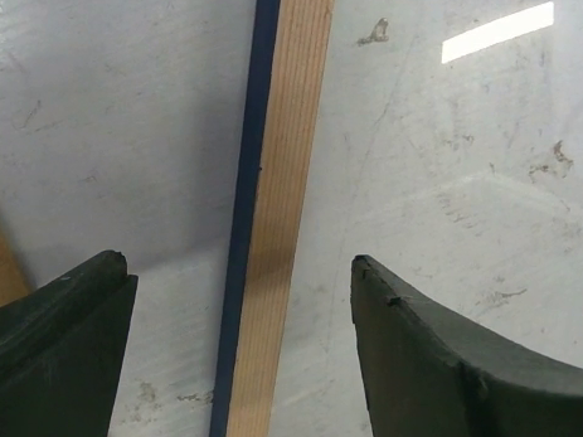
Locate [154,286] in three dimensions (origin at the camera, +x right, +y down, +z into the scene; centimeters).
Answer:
(-4.3, 2.1, 16.9)

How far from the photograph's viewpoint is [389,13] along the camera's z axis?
166mm

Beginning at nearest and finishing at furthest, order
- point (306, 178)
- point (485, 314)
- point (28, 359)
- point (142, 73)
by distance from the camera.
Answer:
point (28, 359)
point (142, 73)
point (306, 178)
point (485, 314)

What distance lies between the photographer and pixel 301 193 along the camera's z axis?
0.169 meters

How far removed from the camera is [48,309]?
9.6 cm

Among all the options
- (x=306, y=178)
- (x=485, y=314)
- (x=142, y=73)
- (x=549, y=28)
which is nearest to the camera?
(x=142, y=73)

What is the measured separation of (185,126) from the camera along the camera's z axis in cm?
15.4

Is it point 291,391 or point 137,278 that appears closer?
point 137,278

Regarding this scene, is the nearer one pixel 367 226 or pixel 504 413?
pixel 504 413

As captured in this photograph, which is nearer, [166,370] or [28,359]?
[28,359]

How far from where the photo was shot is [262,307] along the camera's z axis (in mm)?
178

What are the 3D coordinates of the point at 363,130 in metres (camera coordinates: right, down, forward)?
(0.023, -0.029, 0.178)

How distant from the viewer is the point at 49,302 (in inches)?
3.90

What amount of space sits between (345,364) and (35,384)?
0.145m

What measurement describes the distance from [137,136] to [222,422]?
0.106 m

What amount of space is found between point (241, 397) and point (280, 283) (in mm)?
44

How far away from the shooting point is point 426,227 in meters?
0.203

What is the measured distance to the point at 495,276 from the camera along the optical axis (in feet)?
0.742

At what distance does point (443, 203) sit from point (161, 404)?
12.3 cm

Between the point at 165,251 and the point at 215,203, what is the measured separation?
0.021 m

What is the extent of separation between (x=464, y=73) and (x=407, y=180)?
0.040 meters

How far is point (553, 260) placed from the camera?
236mm

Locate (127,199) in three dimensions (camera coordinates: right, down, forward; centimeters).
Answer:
(-4.8, -0.5, 15.5)
